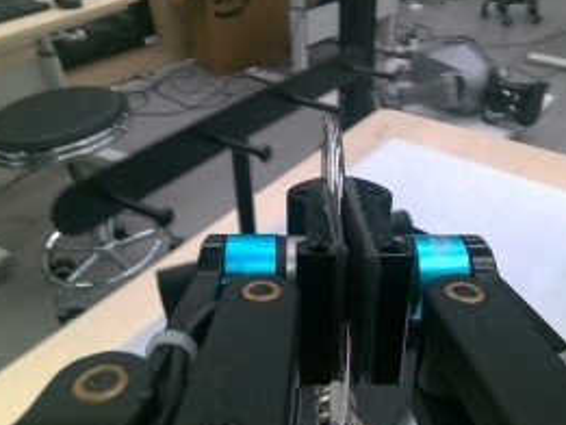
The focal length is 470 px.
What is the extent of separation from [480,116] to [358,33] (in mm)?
884

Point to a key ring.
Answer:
[332, 159]

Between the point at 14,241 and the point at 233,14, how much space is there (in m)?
1.51

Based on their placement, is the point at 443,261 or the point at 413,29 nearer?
the point at 443,261

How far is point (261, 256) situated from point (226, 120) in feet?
0.59

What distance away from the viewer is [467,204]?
19.34 inches

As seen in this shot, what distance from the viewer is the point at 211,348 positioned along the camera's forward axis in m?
0.06

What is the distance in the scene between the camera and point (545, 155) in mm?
585

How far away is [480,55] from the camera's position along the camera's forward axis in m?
1.87

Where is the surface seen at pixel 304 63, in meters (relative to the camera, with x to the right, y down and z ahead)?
(0.103, -0.691, 2.180)

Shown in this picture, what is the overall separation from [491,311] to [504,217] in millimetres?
445

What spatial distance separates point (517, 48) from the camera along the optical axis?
8.563 ft

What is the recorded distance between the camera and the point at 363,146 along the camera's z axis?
0.62 metres

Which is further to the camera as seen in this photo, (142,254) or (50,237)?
(50,237)

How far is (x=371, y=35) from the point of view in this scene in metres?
1.31

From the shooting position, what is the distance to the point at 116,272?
4.382 feet

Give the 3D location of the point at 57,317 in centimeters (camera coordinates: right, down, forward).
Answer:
(-58.5, 27.3, 122.6)

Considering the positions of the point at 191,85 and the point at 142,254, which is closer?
the point at 142,254
